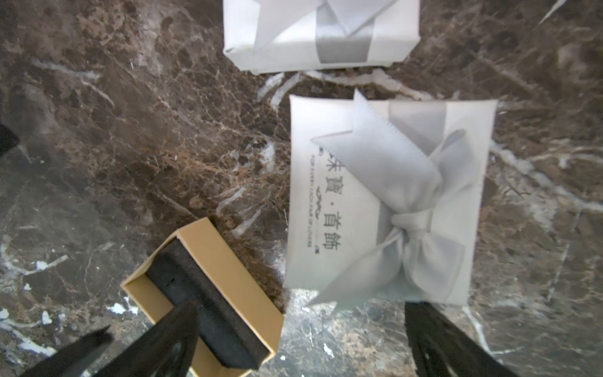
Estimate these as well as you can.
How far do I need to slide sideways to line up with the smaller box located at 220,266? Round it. Left 4 centimetres.
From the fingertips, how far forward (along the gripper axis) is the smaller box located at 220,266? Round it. Roughly 2 centimetres.
